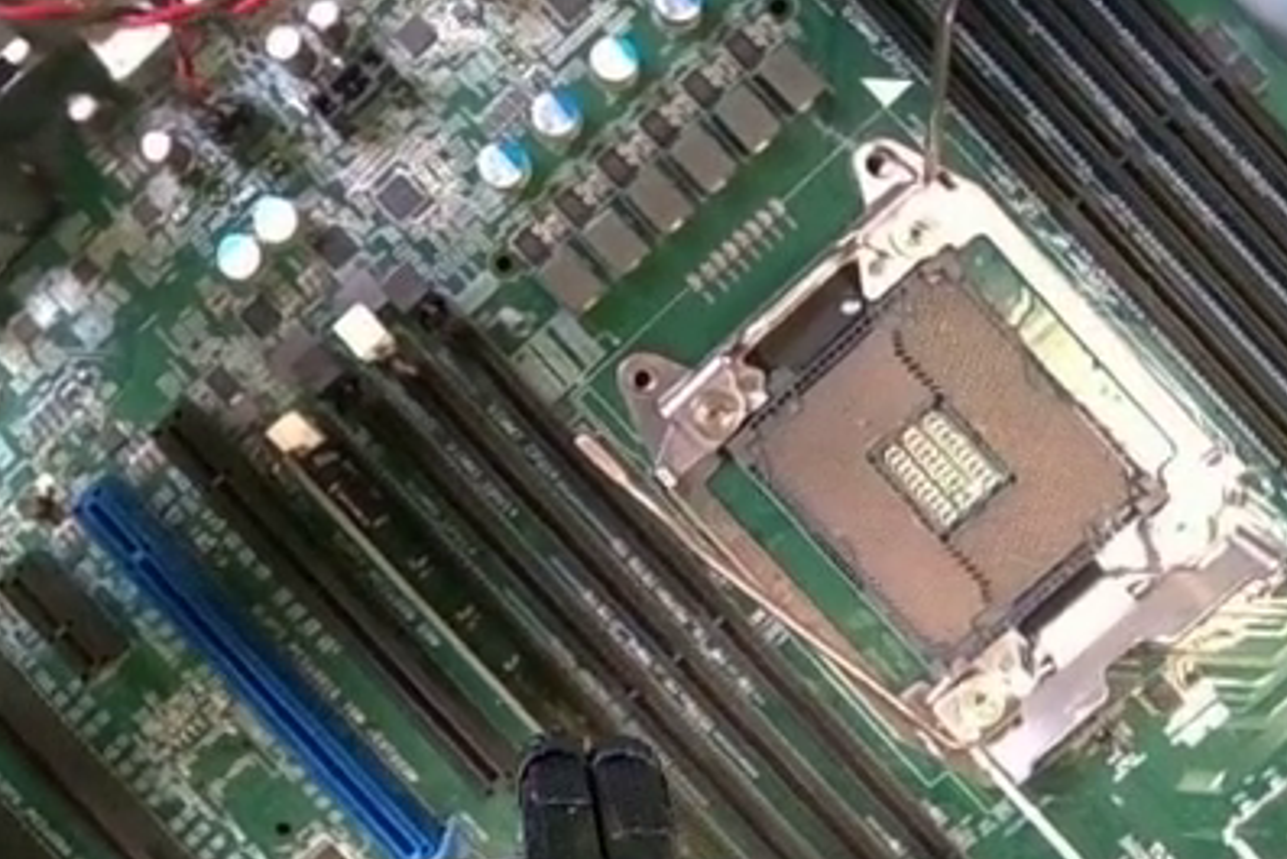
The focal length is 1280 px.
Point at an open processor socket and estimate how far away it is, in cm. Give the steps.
Pixel: (944, 442)
Edges: (788, 293), (1118, 660)
Size in pixels = sqrt((1118 - 788)^2 + (660 - 293)^2) = 494 px
Actual size: about 8.4 cm
Depth = focal length * actual size / size in pixels = 1280 * 8.4 / 494 = 21.8 cm
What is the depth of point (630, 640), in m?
0.232
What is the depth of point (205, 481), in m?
0.227
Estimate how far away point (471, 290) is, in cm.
23.2
